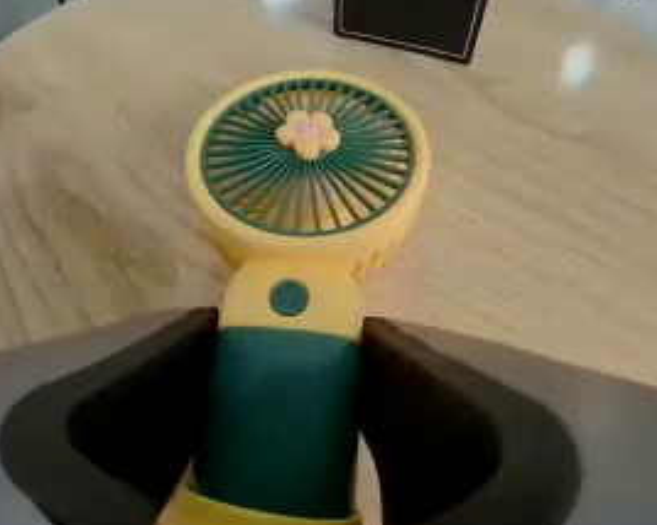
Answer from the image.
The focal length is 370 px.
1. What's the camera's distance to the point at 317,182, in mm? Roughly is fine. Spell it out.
One hundred eight millimetres
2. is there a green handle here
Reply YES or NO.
YES
